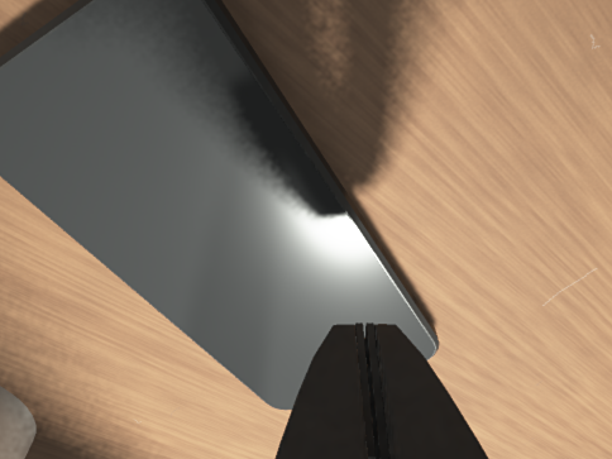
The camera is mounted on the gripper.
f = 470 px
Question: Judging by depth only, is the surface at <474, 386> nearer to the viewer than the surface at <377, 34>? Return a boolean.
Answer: False

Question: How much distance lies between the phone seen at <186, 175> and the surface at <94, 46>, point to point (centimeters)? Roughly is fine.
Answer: 4 centimetres

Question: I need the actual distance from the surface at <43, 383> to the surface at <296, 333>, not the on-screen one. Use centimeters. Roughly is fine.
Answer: 11 centimetres

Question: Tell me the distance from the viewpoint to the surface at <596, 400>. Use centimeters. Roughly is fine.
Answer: 21 centimetres

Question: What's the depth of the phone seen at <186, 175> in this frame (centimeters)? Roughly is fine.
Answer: 13 centimetres

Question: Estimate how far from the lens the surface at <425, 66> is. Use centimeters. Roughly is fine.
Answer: 12 centimetres

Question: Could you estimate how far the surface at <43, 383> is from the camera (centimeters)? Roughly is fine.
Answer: 19 centimetres

